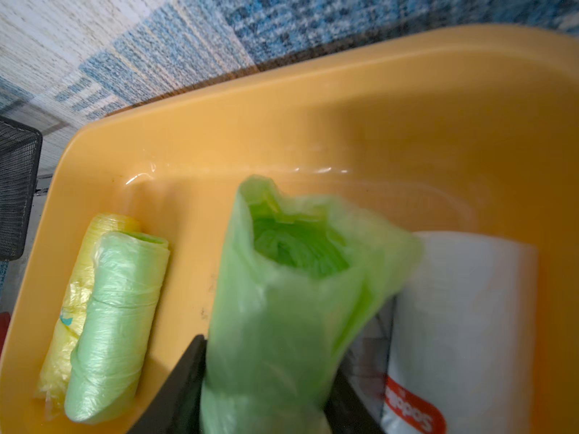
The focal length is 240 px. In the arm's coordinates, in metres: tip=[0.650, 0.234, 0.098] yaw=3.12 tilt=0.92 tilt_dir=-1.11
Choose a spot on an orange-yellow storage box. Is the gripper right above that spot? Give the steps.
Orange-yellow storage box: pixel (289, 93)
Going straight down, the gripper lands at: (258, 354)
Gap right in the picture ≈ 0.020 m
Gap up in the picture ≈ 0.105 m
Picture right, in the arm's axes = (cos(yaw), sin(yaw)) = (cos(3.12), sin(3.12)) = (-1.000, 0.022)
Picture up, in the arm's axes = (-sin(yaw), cos(yaw)) = (-0.022, -1.000)
Move = gap right × picture right + gap up × picture up = 0.020 × (-1.000, 0.022) + 0.105 × (-0.022, -1.000) = (-0.022, -0.105) m
Target = tip + move = (0.650, 0.234) + (-0.022, -0.105) = (0.628, 0.129) m
Distance to move = √((-0.022)² + (-0.105)²) = 0.107 m
Lined up (within 0.02 m)? 0.107 ≥ 0.02, so no
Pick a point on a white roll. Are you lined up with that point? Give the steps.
White roll: pixel (457, 320)
Going straight down, the gripper lands at: (258, 354)
Gap right in the picture ≈ 0.068 m
Gap up in the picture ≈ 0.012 m
Picture right, in the arm's axes = (cos(yaw), sin(yaw)) = (cos(3.12), sin(3.12)) = (-1.000, 0.022)
Picture up, in the arm's axes = (-sin(yaw), cos(yaw)) = (-0.022, -1.000)
Move = gap right × picture right + gap up × picture up = 0.068 × (-1.000, 0.022) + 0.012 × (-0.022, -1.000) = (-0.068, -0.011) m
Target = tip + move = (0.650, 0.234) + (-0.068, -0.011) = (0.582, 0.223) m
Distance to move = √((-0.068)² + (-0.011)²) = 0.069 m
Lined up (within 0.02 m)? 0.069 ≥ 0.02, so no
